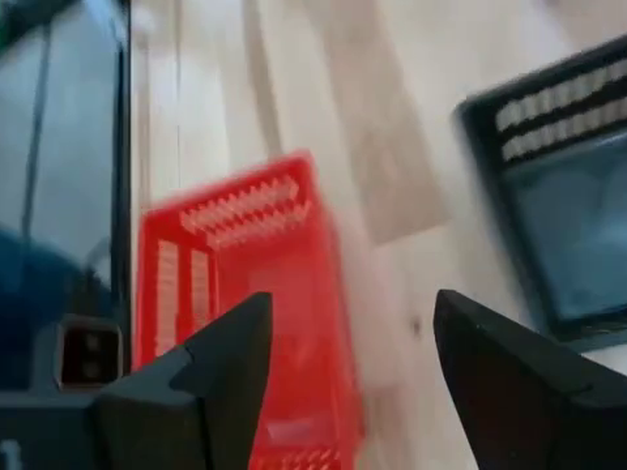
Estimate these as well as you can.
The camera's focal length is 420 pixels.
If I'm looking through this camera, how far away is the spot at (7, 203)? No need to be exact.

It's 45 cm away.

If I'm looking through this camera, how far away is the spot at (414, 43)? No need to be exact.

28 cm from the camera.

How far does the spot at (545, 368) sit from the spot at (157, 131)? No need to be exact.

I get 38 cm.

How far is it from the spot at (542, 227) over to the spot at (414, 43)? No need to be exact.

Approximately 15 cm.

Which is the closer of the two, the spot at (542, 227) or the spot at (545, 368)?

Closer: the spot at (545, 368)

Tell me the distance from the viewpoint to the spot at (594, 75). No need to be exact.

It's 18 cm away.

